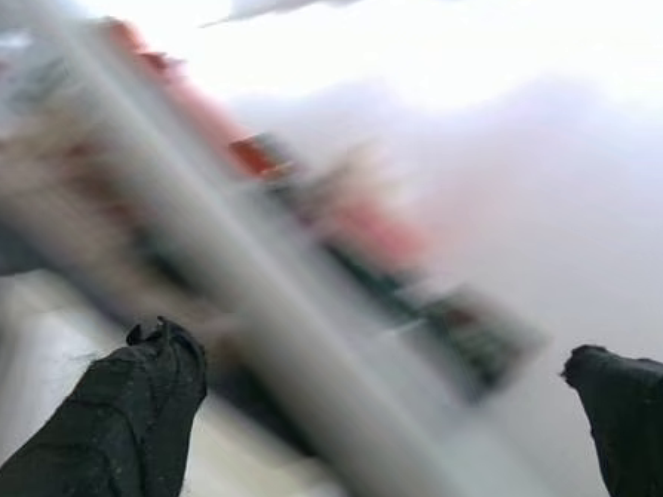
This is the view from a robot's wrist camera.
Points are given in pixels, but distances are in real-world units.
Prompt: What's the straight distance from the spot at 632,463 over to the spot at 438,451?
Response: approx 78.3 centimetres

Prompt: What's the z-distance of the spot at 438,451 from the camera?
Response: Roughly 81.4 centimetres from the viewpoint.

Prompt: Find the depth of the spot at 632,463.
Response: 8.0 centimetres from the camera.

